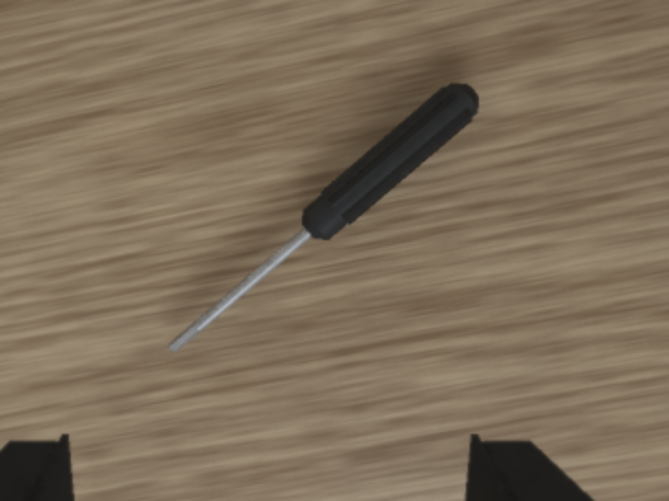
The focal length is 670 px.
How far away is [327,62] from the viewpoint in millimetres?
191

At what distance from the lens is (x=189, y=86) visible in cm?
19.0

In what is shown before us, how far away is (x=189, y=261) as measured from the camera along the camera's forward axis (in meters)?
0.196

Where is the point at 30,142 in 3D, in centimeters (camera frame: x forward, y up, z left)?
(19.0, 3.2, 9.2)

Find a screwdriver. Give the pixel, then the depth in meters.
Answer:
[362, 185], 0.184 meters

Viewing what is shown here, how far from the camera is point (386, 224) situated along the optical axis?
197 millimetres

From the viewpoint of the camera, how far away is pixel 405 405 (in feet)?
0.667

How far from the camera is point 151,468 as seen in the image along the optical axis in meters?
0.202

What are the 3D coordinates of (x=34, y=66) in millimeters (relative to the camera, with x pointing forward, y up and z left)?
(187, 55, 90)

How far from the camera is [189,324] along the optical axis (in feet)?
0.649

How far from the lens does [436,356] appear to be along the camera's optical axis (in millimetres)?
202
